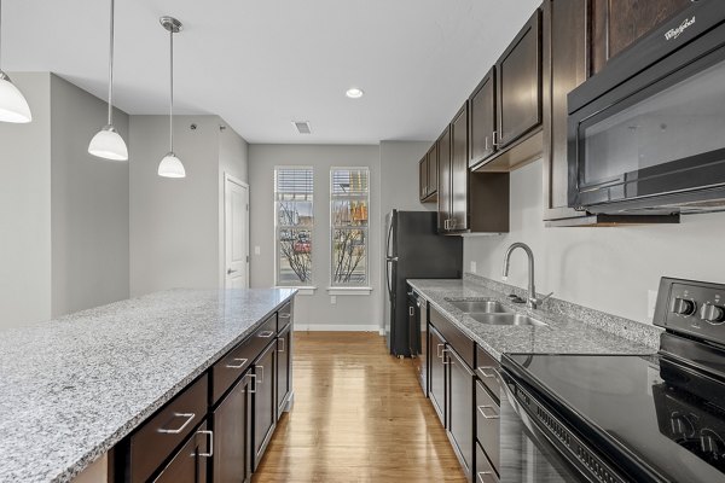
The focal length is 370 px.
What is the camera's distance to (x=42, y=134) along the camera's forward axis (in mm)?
3070

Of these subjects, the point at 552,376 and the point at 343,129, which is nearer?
the point at 552,376

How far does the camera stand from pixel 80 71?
3.07 m

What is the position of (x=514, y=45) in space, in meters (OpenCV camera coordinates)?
(0.81, -1.05, 2.00)

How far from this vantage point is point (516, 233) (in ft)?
9.29

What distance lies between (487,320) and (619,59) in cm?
178

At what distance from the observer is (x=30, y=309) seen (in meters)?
3.13

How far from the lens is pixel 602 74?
43.9 inches

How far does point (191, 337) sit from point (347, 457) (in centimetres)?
133

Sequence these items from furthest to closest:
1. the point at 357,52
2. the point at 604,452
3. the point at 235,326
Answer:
the point at 357,52
the point at 235,326
the point at 604,452

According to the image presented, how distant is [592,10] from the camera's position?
1343 millimetres

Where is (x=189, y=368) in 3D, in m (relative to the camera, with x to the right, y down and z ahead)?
(-0.56, 0.41, 1.20)

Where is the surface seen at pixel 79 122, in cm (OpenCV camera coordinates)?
(-257, -108, 338)

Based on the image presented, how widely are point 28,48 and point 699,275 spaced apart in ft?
13.6

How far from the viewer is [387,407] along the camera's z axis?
9.70ft

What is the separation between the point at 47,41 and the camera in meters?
2.60

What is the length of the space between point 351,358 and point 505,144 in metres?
2.92

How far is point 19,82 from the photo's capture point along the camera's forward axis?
9.97 ft

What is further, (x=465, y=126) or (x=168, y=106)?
(x=168, y=106)

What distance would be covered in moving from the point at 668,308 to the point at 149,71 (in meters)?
3.71

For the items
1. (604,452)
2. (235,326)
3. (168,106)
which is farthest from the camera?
(168,106)

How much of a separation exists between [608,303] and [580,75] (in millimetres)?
1047
